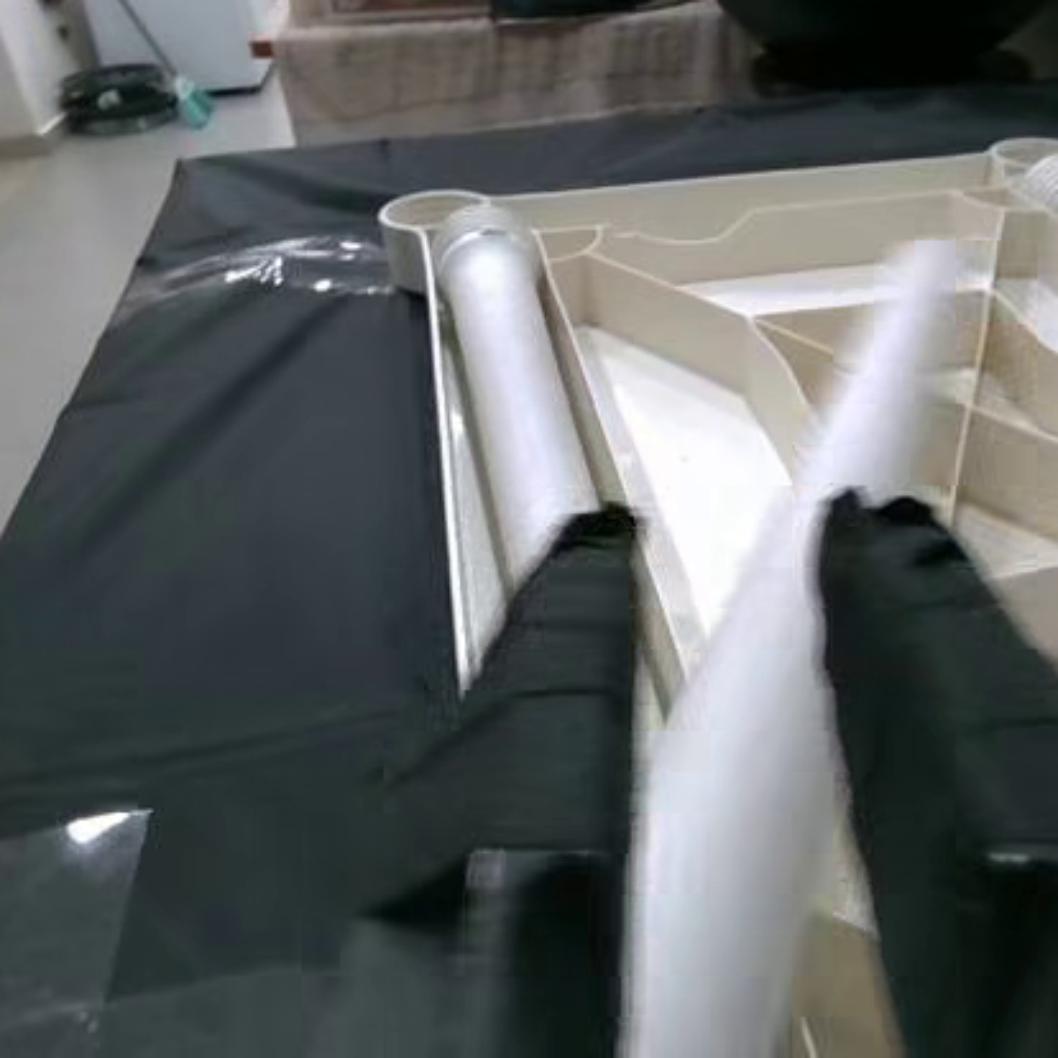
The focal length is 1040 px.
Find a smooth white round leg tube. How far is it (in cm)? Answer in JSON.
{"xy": [489, 264], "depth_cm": 43.8}
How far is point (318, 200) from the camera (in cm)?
62.8
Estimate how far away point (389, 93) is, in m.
1.143
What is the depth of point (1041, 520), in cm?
31.6
